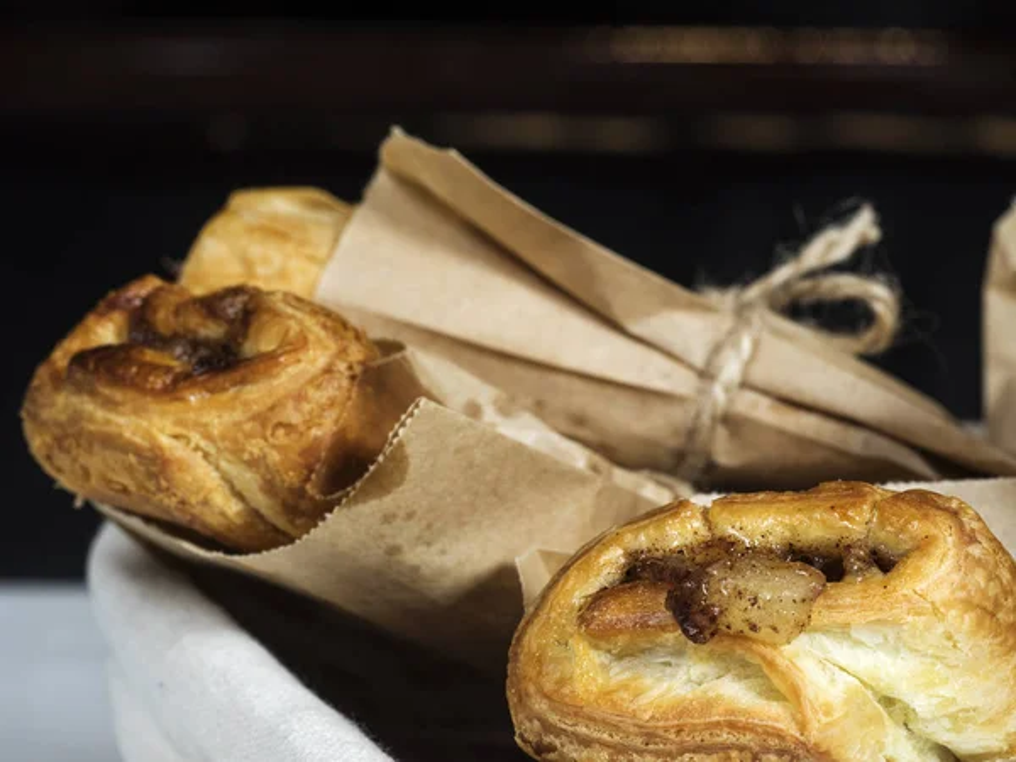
Depth comparison between the golden brown pastry seen at 209,408 and the baked apple filling seen at 728,591: which is farther? -> The golden brown pastry is the farther one.
Which has the larger depth value, the tied string seen at 776,300 or the brown paper wrapping seen at 439,513? -> Farther: the tied string
Does the surface at 651,339 or the surface at 363,541 sit farther from the camera? -> The surface at 651,339 lies farther out.
How far does the surface at 170,644 lie from the point of view of this shot? Report lengths in metres. Round it. -> Looks like 0.53 metres.
How far back from the lens is the surface at 314,522? Report lengths in metres. Round it. -> About 0.52 metres.
Estimate the real-world distance between the baked apple filling seen at 728,591 and the golden brown pastry seen at 209,408. Report lengths in metres. Round it. -> Estimated: 0.14 metres.
